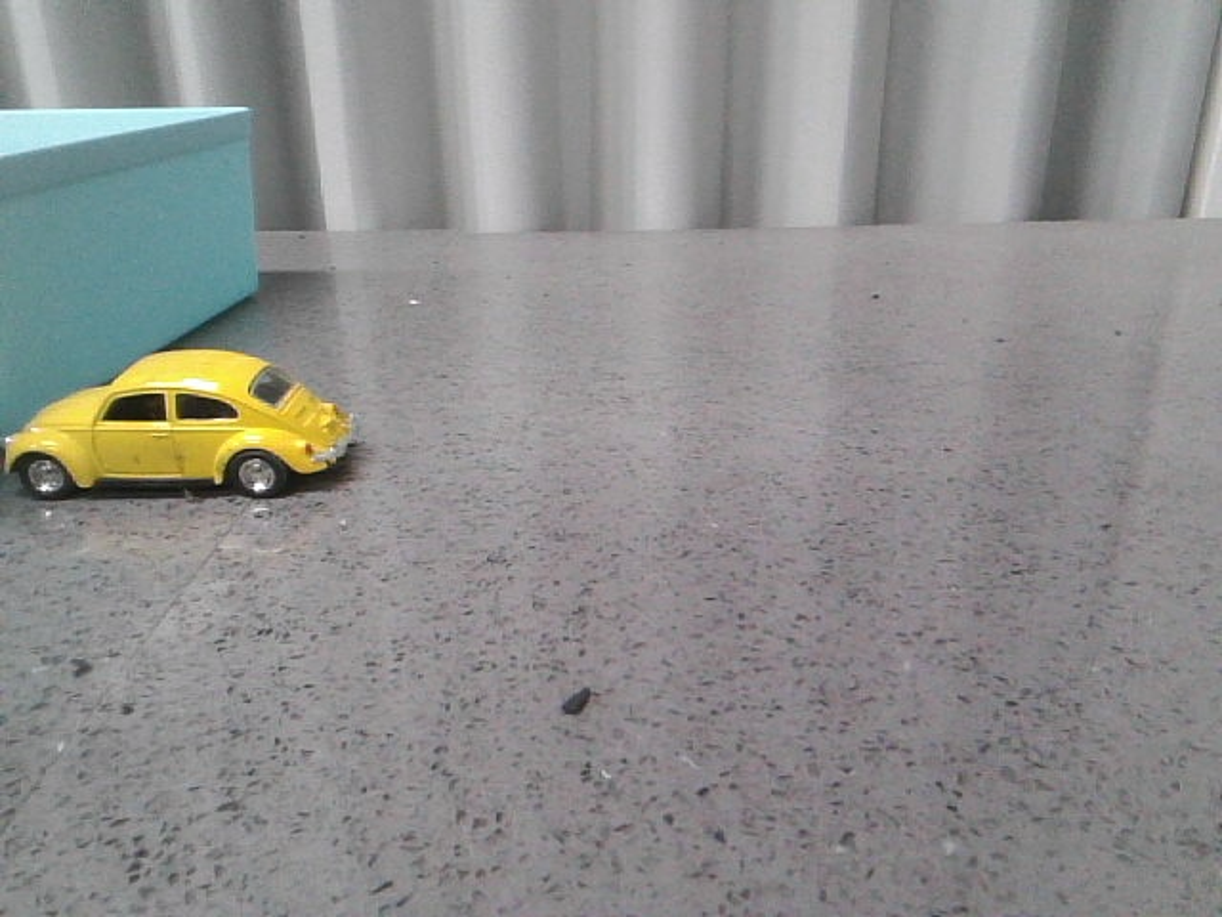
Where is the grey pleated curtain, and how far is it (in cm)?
(367, 113), 70.8 cm
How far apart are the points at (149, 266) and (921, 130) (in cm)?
58.7
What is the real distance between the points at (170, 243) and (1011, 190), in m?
0.585
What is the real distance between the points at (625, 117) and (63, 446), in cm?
53.7
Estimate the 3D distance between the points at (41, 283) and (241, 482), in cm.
13.2
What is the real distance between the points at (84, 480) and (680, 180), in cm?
50.9
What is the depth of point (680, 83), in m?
0.684
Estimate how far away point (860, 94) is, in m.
0.699
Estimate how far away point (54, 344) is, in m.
0.367
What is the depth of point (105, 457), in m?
0.305
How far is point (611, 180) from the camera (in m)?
0.785
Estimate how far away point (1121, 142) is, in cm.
71.4
